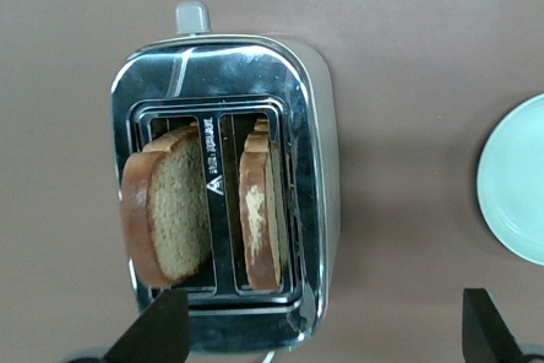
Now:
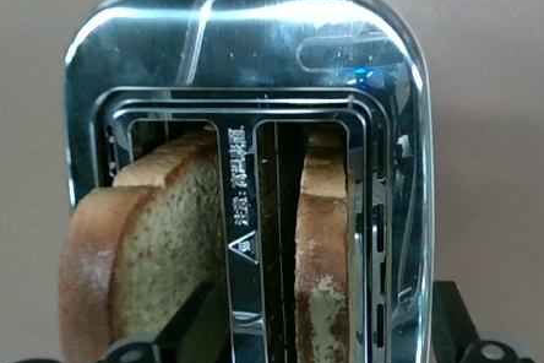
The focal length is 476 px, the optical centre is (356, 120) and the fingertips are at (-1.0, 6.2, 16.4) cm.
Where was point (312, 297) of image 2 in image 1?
[247, 196]
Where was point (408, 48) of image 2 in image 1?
[298, 72]
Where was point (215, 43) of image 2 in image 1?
[194, 73]
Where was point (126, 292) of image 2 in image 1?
[154, 204]
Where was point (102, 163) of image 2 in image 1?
[133, 144]
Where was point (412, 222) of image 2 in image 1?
[306, 164]
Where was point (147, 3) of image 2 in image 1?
[156, 54]
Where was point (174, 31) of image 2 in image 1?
[172, 68]
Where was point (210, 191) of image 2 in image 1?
[195, 160]
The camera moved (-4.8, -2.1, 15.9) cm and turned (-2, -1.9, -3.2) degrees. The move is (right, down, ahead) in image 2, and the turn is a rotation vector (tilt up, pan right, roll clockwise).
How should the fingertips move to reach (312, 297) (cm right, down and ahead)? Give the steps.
Match in image 1: (247, 196)
Lens distortion: small
Corrected for the turn = (247, 196) rotated by (2, 1.9, 3.2) degrees = (260, 173)
Shift in y = 173 - 297 = -124 px
Pixels from centre = 173 - 120 = 53 px
Depth = (focal length * move down - pixels from centre * move ahead) / shift = (476 * (-2.1) - 53 * 15.9) / (-124) = (-999.6 - 842.7) / (-124) = -1842.3 / (-124) = 14.9 cm
Right of the camera = (x - centre x) * depth / focal length = (312 - 356) * 14.9 / 476 = -1.4 cm
Down from the camera = (y - centre y) * depth / focal length = (297 - 120) * 14.9 / 476 = 5.5 cm
Offset = (right, down, depth) - fingertips = (-1.4, 5.5, 14.9) - (-1.0, 6.2, 16.4) = (-0.4, -0.7, -1.5) cm
Is that point where the fingertips would close? yes
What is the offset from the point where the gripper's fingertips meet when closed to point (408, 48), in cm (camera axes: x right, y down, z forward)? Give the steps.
Match in image 1: (298, 72)
Lens distortion: small
Corrected for the turn = (298, 72) rotated by (2, 1.9, 3.2) degrees = (317, 53)
Shift in x = 317 - 408 = -91 px
Pixels from centre = 317 - 356 = -39 px
Depth = (focal length * move right - pixels from centre * move ahead) / shift = (476 * (-4.8) - (-39) * 15.9) / (-91) = (-2284.8 - (-620.1)) / (-91) = -1664.7 / (-91) = 18.3 cm
Right of the camera = (x - centre x) * depth / focal length = (408 - 356) * 18.3 / 476 = 2.0 cm
Down from the camera = (y - centre y) * depth / focal length = (48 - 120) * 18.3 / 476 = -2.8 cm
Offset = (right, down, depth) - fingertips = (2.0, -2.8, 18.3) - (-1.0, 6.2, 16.4) = (3.0, -9.0, 1.9) cm
Is that point where the fingertips would close? no
